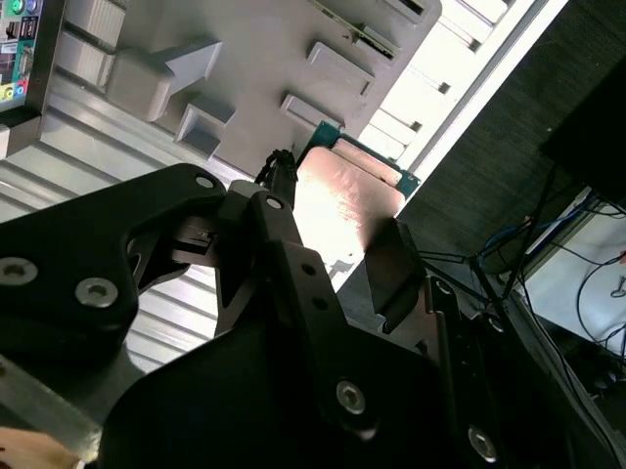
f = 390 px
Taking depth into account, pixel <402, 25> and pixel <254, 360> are 0.31 meters apart.
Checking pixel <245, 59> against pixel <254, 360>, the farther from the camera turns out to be pixel <245, 59>.
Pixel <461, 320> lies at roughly 0.11 meters from the camera.
